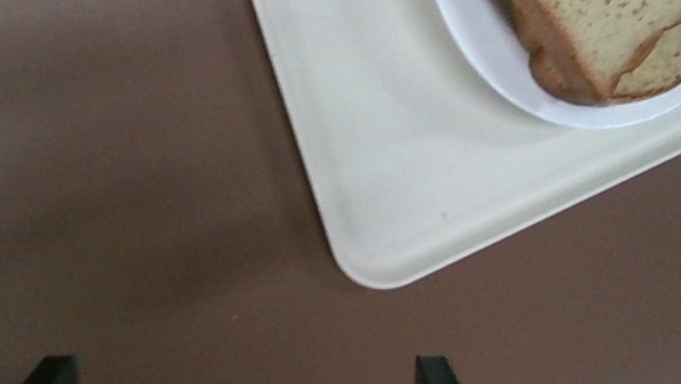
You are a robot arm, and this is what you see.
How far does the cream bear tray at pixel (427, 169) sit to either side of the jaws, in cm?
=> 8.2 right
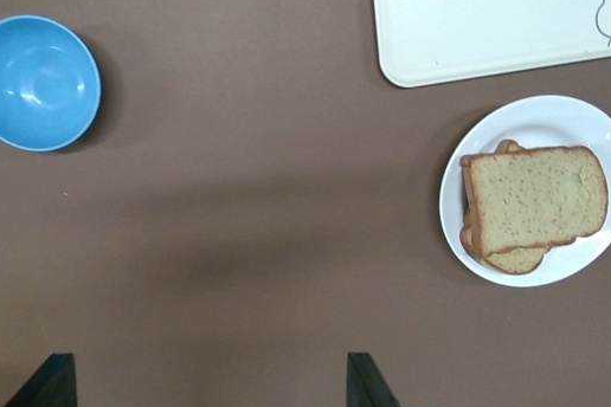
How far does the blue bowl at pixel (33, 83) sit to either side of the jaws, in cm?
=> 22.0 left
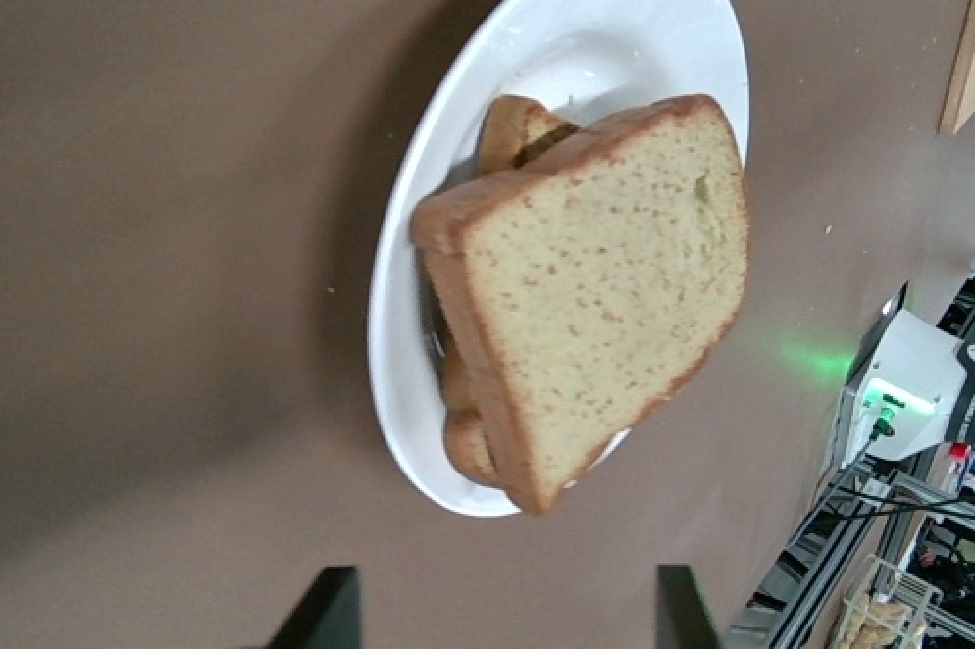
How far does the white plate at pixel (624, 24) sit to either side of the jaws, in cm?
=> 3.5 right
